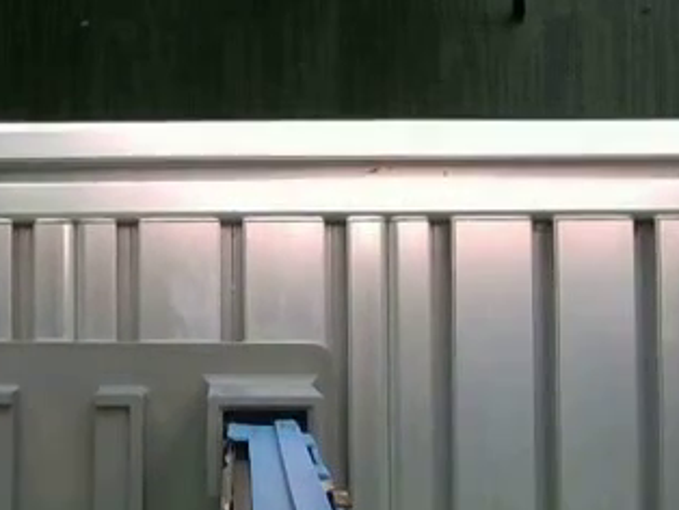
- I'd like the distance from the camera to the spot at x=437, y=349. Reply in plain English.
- The spot at x=437, y=349 appears at a camera distance of 33.4 cm.
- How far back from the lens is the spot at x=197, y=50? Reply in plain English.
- The spot at x=197, y=50 lies at roughly 112.5 cm from the camera.
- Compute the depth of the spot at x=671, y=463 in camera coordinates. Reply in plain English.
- The estimated depth of the spot at x=671, y=463 from the camera is 34.2 cm.
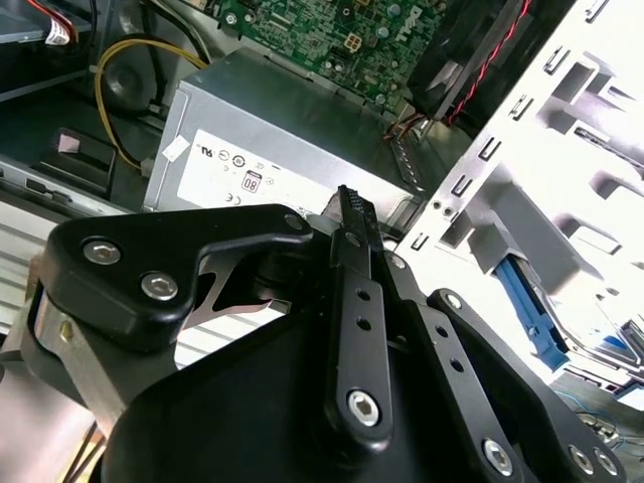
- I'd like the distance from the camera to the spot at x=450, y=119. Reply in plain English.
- The spot at x=450, y=119 appears at a camera distance of 20.0 cm.
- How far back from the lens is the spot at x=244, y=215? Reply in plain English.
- The spot at x=244, y=215 lies at roughly 10.6 cm from the camera.
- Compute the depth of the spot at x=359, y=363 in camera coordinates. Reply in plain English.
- The estimated depth of the spot at x=359, y=363 from the camera is 7.1 cm.
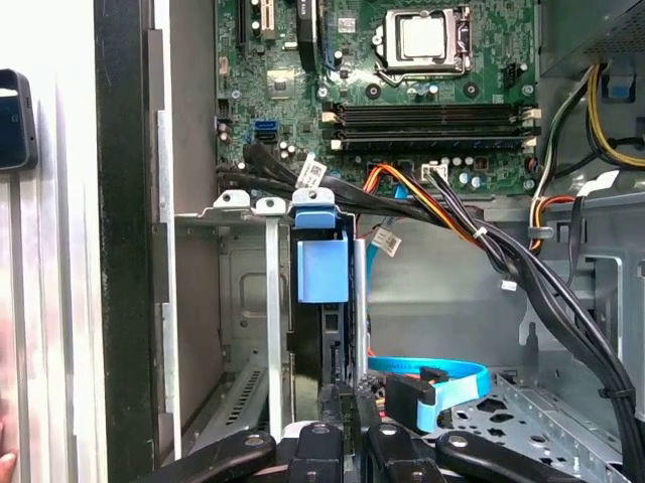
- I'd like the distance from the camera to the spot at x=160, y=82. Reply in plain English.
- The spot at x=160, y=82 appears at a camera distance of 15.5 cm.
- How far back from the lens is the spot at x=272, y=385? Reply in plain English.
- The spot at x=272, y=385 lies at roughly 17.3 cm from the camera.
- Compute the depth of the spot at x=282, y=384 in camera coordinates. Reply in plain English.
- The estimated depth of the spot at x=282, y=384 from the camera is 17.4 cm.
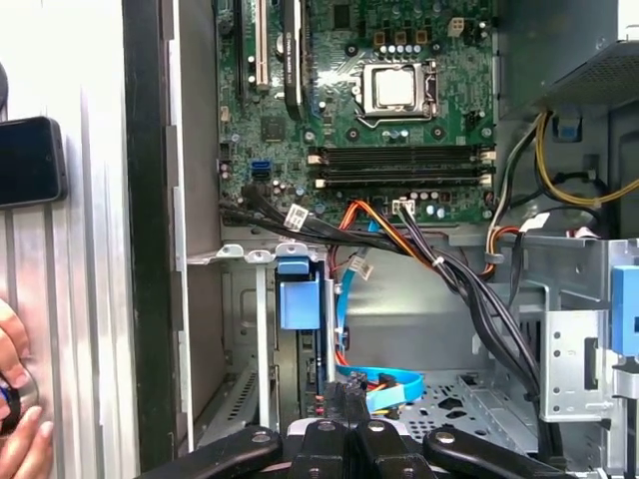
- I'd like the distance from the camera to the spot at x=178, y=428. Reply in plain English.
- The spot at x=178, y=428 appears at a camera distance of 20.9 cm.
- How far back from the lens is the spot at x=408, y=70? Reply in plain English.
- The spot at x=408, y=70 lies at roughly 34.4 cm from the camera.
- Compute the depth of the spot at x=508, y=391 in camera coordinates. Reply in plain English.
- The estimated depth of the spot at x=508, y=391 from the camera is 33.2 cm.
